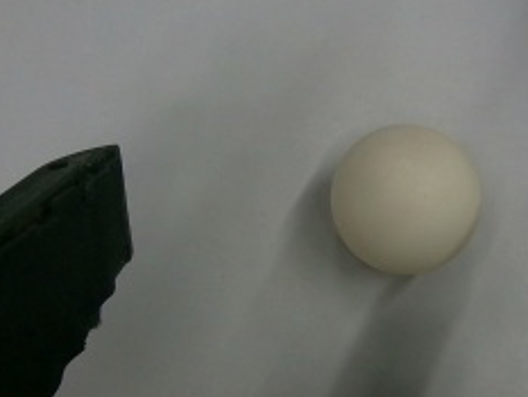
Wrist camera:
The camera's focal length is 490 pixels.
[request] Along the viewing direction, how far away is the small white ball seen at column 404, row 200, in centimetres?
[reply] 11.9 cm.
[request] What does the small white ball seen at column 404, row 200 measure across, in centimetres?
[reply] 3.9 cm.
